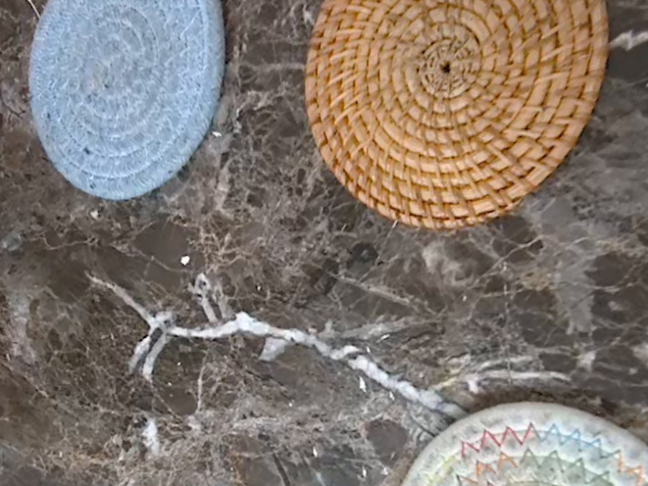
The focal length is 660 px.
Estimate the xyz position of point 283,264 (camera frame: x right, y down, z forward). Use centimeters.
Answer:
(-1.6, 0.9, 27.0)

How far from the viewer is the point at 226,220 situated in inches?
11.12

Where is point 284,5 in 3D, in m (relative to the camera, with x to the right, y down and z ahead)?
(-0.016, -0.087, 0.278)

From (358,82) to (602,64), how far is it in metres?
0.084

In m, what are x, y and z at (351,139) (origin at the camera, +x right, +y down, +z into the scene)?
(0.010, -0.035, 0.256)

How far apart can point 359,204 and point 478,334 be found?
0.214 ft

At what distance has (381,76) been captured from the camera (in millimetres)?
253

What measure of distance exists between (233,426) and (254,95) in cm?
12.9

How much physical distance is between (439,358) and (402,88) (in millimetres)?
93

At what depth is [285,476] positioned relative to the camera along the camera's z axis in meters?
0.264

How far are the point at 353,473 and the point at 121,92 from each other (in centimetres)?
18.4

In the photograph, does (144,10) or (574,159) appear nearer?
(574,159)

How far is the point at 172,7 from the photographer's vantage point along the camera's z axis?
11.51 inches

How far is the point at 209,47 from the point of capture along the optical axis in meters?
0.282

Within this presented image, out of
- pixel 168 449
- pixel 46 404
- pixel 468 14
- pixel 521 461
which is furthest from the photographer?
pixel 46 404

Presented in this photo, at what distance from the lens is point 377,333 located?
25.2 cm

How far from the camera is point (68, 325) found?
0.316 metres

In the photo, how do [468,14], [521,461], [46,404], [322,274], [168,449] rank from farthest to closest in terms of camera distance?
[46,404]
[168,449]
[322,274]
[468,14]
[521,461]

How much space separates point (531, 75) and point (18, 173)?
0.805ft

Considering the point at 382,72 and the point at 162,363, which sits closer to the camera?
the point at 382,72

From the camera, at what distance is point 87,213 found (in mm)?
314

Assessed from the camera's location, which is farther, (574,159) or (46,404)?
(46,404)

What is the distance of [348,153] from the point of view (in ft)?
0.840
